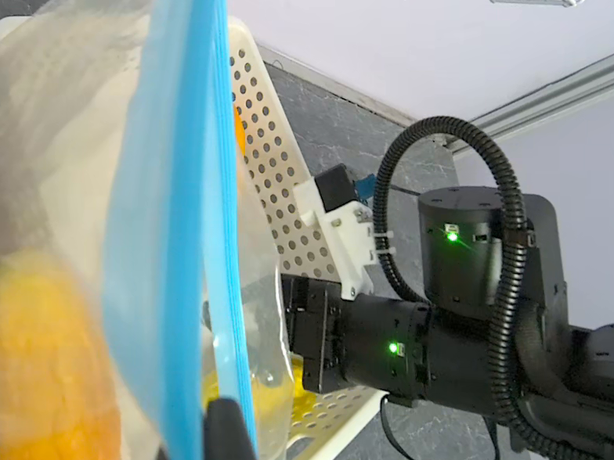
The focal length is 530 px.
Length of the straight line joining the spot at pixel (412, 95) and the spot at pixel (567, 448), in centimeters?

Approx. 61.3 cm

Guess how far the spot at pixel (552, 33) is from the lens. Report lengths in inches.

Approx. 29.6 in

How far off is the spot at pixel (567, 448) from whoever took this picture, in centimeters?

Approx. 29.8 cm

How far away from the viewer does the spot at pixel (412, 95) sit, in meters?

Approx. 0.838 m

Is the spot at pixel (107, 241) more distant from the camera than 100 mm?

No

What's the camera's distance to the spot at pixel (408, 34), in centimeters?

Approx. 69.5 cm

